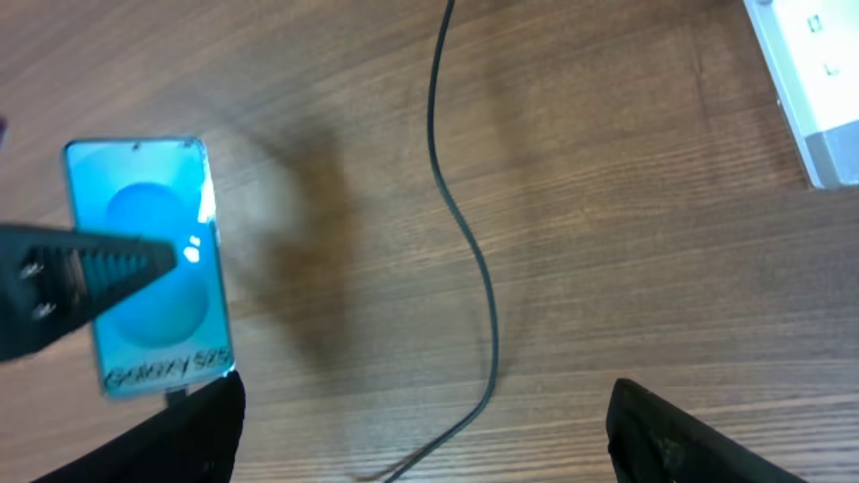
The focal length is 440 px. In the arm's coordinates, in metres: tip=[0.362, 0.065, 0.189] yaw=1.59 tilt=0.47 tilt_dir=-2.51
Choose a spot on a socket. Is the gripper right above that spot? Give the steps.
Socket: at (819, 81)
Going straight down, the gripper lands at: (513, 279)
Gap right in the picture ≈ 0.148 m
Gap up in the picture ≈ 0.107 m
Picture right, in the arm's axes = (cos(yaw), sin(yaw)) = (cos(1.59), sin(1.59)) = (-0.019, 1.000)
Picture up, in the arm's axes = (-sin(yaw), cos(yaw)) = (-1.000, -0.019)
Move = gap right × picture right + gap up × picture up = 0.148 × (-0.019, 1.000) + 0.107 × (-1.000, -0.019) = (-0.110, 0.146) m
Target = tip + move = (0.362, 0.065) + (-0.110, 0.146) = (0.252, 0.211) m
Distance to move = √((-0.110)² + 0.146²) = 0.183 m
Lined up (within 0.02 m)? 0.183 ≥ 0.02, so no
